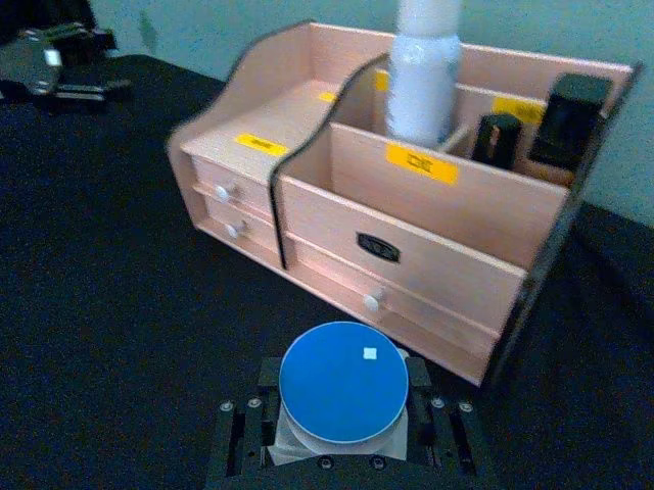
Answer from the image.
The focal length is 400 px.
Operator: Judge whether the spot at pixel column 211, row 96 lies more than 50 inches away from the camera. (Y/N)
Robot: N
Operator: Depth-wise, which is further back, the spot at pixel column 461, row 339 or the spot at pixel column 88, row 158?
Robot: the spot at pixel column 88, row 158
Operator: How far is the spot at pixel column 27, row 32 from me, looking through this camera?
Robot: about 14.2 inches
